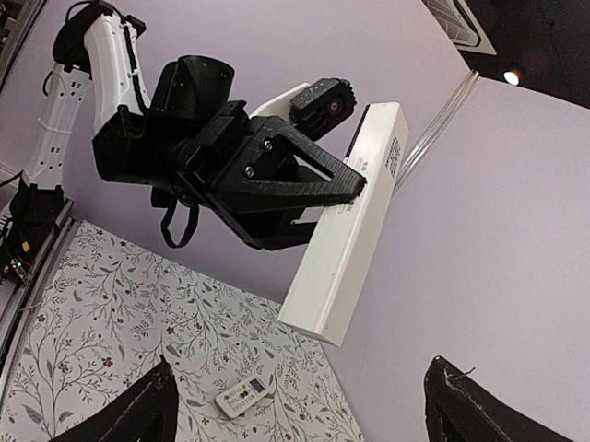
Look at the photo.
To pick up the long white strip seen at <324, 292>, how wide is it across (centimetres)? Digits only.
3.1

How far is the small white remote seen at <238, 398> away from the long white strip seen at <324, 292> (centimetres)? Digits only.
46.7

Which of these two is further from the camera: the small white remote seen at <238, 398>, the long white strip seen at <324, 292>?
small white remote

